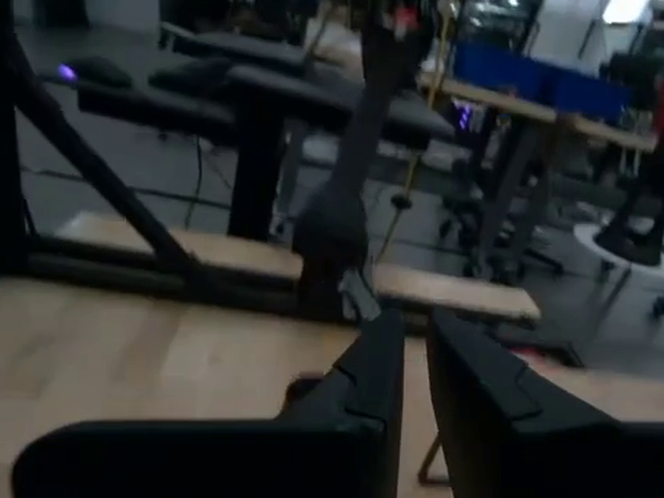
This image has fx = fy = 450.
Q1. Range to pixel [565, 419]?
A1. Maybe 0.06 meters.

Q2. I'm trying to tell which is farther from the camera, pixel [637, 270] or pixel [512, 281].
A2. The more distant is pixel [512, 281].

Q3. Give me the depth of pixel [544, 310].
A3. Looks like 2.39 meters.

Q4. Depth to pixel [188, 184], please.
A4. That's 2.76 meters.

